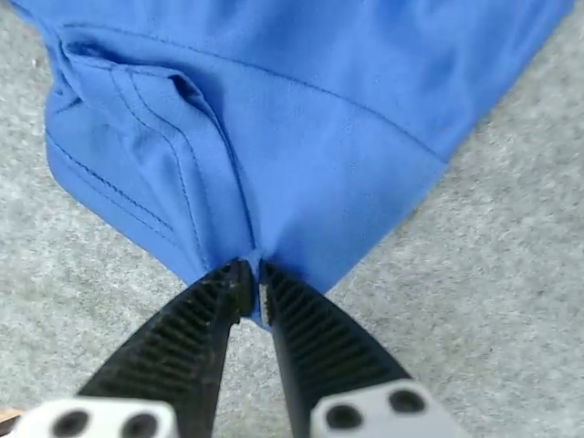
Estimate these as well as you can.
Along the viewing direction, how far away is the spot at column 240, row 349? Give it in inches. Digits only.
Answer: 8.3
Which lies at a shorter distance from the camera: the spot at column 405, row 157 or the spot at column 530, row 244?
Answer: spot at column 405, row 157
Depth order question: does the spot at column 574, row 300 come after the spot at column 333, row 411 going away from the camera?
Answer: yes
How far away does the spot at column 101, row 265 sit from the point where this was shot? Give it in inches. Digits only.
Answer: 7.6
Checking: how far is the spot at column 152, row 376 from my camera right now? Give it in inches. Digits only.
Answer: 3.3
